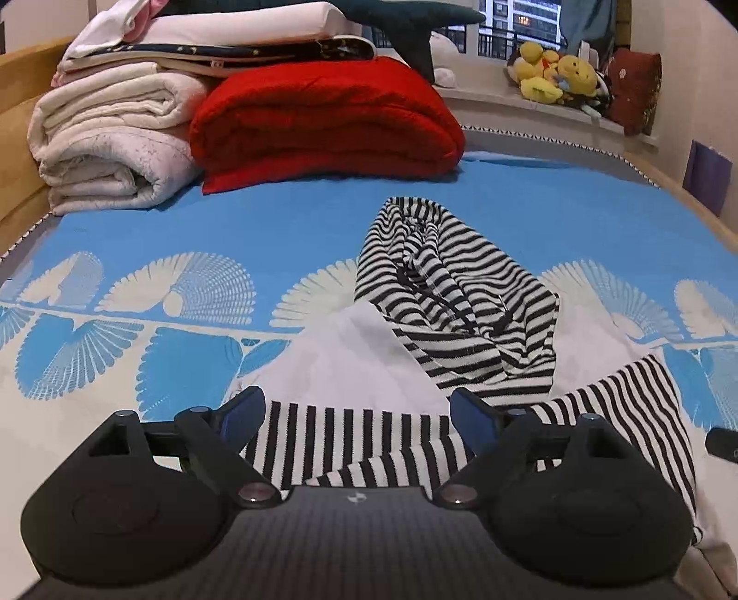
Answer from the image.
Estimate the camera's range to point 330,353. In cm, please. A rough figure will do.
About 32 cm.
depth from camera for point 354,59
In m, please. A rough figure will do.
About 0.60 m.
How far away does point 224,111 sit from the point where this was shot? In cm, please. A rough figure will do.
About 55 cm.
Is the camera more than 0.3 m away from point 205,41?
Yes.
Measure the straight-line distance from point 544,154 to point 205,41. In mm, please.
About 967 mm.
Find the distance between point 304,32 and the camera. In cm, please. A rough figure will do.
About 53 cm.
